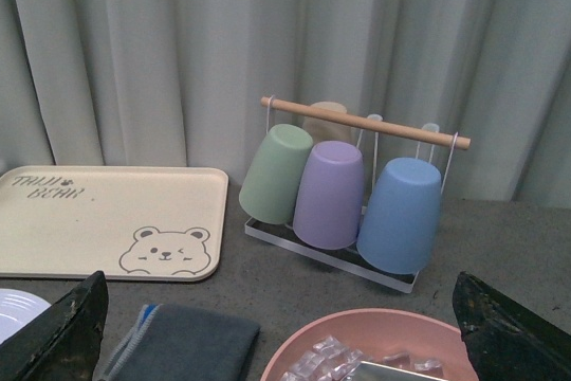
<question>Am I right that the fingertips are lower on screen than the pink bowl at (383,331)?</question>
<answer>no</answer>
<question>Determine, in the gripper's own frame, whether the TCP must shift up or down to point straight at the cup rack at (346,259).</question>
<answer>down</answer>
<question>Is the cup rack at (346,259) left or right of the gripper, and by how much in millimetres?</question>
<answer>right: 124 millimeters</answer>
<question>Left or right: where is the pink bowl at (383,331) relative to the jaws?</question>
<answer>right</answer>
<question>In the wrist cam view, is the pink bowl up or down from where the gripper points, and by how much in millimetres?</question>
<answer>down: 199 millimeters</answer>
